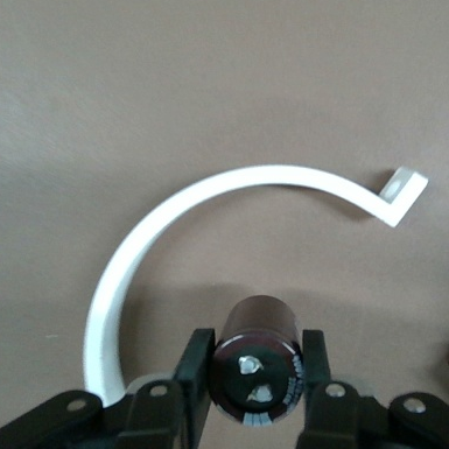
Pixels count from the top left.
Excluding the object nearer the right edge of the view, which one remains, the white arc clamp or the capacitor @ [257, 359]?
The capacitor.
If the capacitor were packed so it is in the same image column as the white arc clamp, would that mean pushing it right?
Yes.
